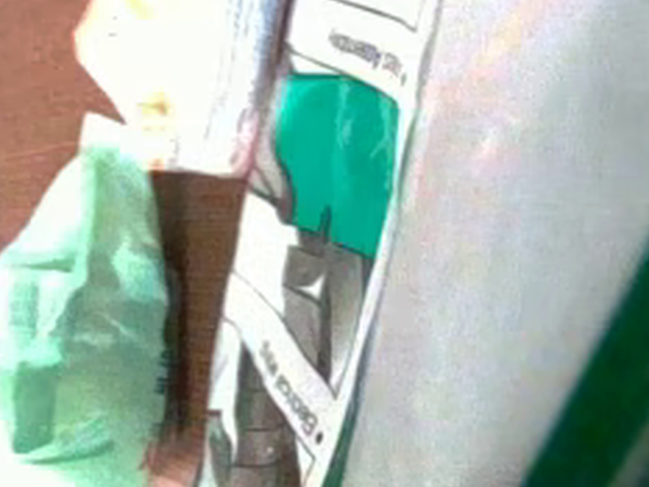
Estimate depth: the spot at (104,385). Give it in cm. 17.7 centimetres
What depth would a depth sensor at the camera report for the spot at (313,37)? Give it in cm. 14.1 centimetres
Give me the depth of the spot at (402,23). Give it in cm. 11.9 centimetres
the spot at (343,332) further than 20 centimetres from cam nope
